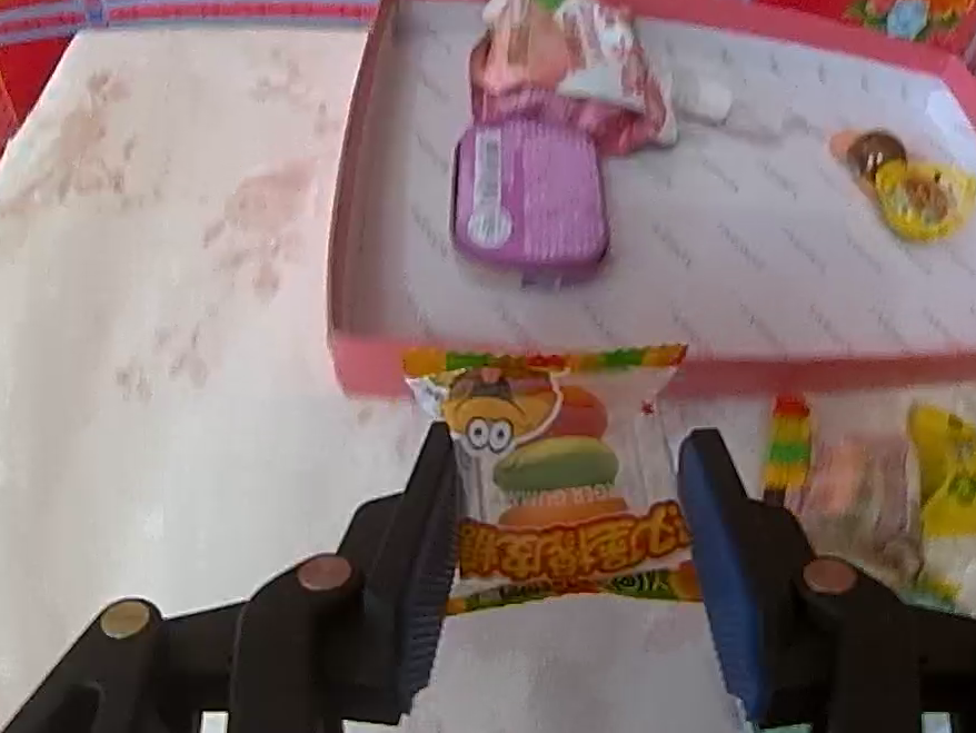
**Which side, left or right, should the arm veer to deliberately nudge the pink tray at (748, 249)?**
Right.

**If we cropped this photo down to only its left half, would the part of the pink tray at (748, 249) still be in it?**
No.

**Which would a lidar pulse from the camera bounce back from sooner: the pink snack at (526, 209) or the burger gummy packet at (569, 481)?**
The burger gummy packet.

